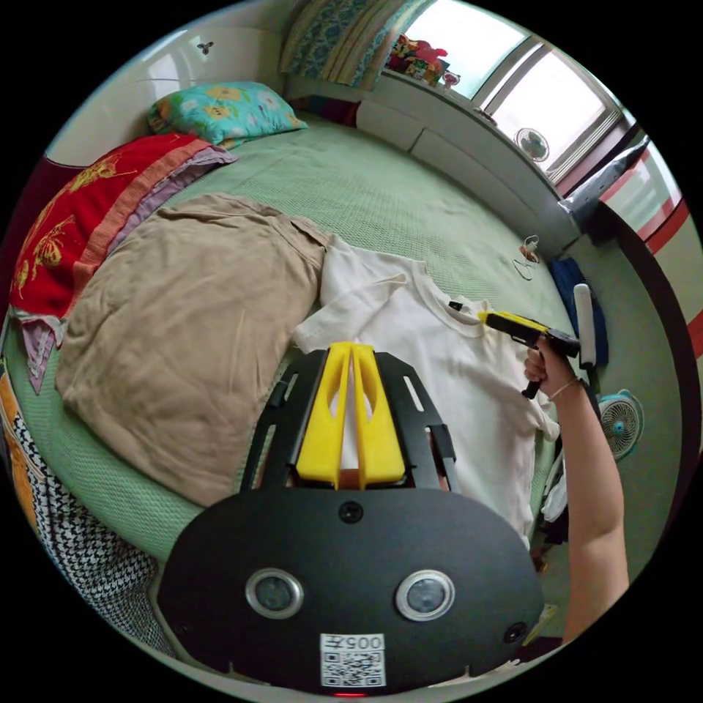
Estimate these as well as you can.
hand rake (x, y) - Not in frame
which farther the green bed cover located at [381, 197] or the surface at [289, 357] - The green bed cover located at [381, 197]
